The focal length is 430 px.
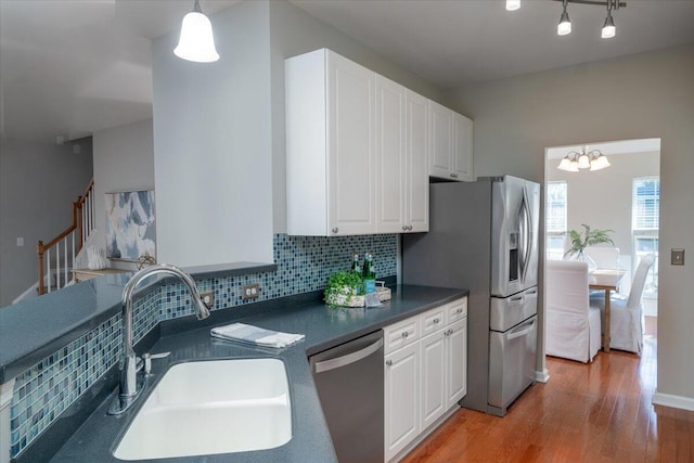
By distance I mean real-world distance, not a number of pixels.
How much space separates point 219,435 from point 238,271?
1.00 meters

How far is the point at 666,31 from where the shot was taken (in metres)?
2.89

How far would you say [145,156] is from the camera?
5.50 meters

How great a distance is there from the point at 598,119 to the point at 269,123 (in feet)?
8.81

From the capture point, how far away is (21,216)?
640cm

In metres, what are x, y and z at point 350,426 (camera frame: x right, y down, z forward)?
(0.02, 0.90, 1.97)

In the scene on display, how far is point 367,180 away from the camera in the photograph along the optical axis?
2.56 metres

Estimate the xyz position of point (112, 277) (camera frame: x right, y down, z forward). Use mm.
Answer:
(-992, 192, 1801)

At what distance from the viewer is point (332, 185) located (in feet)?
7.57

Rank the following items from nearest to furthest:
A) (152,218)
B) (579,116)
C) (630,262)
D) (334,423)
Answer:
(334,423)
(579,116)
(152,218)
(630,262)

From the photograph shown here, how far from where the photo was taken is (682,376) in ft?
10.3

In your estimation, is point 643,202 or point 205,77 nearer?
point 205,77

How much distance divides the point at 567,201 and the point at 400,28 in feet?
17.4

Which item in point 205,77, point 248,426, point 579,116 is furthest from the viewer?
point 579,116

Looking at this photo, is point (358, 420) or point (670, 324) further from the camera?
point (670, 324)

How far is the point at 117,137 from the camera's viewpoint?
5.82 metres

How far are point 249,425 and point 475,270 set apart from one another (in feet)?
7.06

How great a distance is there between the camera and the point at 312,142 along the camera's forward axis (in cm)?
234

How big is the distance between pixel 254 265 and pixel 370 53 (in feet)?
6.12

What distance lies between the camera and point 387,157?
2727 millimetres

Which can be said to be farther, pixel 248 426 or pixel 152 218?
pixel 152 218

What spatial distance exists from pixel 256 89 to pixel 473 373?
2434mm

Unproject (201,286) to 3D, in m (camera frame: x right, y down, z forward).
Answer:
(-0.70, 0.27, 2.06)
